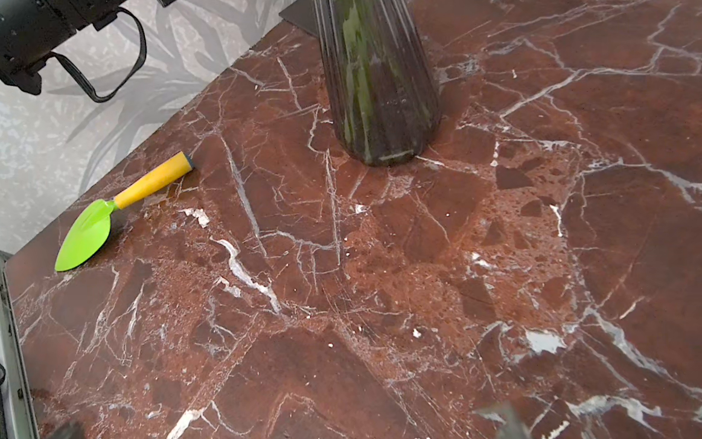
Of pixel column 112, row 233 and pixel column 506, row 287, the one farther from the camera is pixel column 112, row 233.
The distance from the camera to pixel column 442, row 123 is 42.3 centimeters.
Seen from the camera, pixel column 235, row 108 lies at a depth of 54.8 centimeters.
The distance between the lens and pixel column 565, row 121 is 38.3 centimeters.
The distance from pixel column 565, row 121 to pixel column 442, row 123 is 10.2 centimeters.
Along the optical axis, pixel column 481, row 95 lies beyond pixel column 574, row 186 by 8.3 centimeters.
